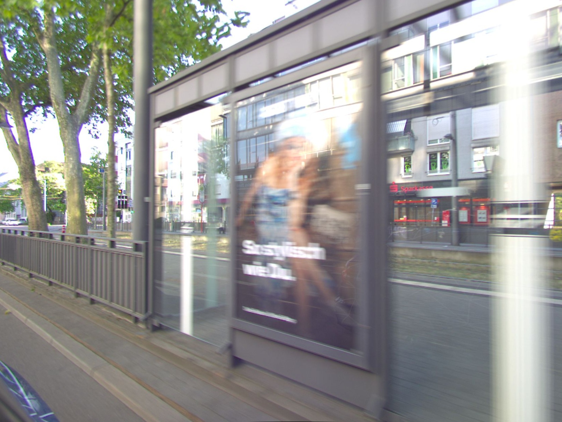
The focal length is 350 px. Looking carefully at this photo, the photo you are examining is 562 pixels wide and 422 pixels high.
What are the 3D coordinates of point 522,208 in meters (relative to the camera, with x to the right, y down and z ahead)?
(1.09, -0.01, 1.54)

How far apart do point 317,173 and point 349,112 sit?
0.41m

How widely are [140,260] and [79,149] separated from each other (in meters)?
6.95

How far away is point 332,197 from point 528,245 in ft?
3.31

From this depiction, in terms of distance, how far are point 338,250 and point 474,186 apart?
1421 centimetres

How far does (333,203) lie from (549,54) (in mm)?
1218

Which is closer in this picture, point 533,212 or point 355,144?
point 533,212

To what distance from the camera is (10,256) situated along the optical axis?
28.6 ft

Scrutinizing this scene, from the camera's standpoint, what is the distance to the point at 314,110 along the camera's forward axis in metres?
2.20

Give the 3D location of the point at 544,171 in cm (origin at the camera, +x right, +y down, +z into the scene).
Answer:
(115, -16, 147)

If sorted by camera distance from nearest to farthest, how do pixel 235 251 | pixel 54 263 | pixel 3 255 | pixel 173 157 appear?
pixel 54 263 → pixel 3 255 → pixel 235 251 → pixel 173 157

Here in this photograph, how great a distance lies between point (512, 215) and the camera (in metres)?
1.56

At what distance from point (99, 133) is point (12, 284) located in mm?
15577

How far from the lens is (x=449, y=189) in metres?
1.76

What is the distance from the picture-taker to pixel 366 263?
37.8 ft

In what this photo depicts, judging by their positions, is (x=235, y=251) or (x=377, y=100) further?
(x=235, y=251)

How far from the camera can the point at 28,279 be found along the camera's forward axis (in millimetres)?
7410

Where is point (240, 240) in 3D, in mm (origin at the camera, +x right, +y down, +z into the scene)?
(-2309, 1655, 20362)

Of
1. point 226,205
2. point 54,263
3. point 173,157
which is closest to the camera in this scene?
point 226,205

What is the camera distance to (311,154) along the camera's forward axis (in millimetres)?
2240

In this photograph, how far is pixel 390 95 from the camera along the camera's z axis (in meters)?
1.93

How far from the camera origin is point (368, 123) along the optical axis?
79.1 inches

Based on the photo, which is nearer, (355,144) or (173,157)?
(355,144)
